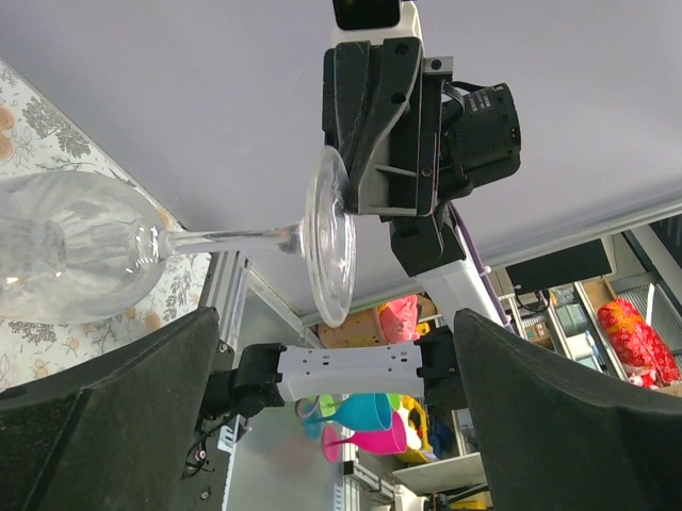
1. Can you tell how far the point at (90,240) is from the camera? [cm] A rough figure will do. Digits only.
16
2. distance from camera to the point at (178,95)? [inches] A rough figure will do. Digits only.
24
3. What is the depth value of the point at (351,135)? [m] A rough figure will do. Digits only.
0.21
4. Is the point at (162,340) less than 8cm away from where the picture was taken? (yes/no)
no
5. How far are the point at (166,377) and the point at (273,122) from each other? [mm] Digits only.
592
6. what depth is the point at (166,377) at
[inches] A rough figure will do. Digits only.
4
